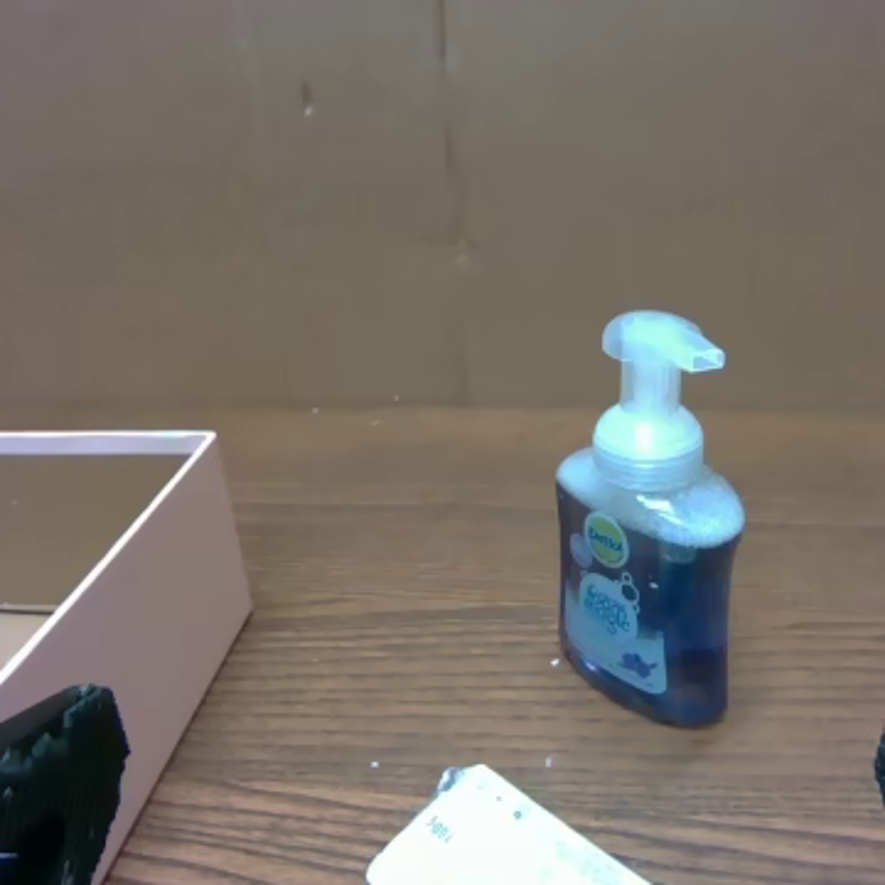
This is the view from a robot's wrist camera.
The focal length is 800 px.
If we drive the gripper forward 300 mm, do the fingertips stop short of the point where they'd be even with the bottle? Write 1 for yes and 0 for no.
Answer:
0
Would moving the bottle left or right bring it to the horizontal centre of the image?
Answer:
Left
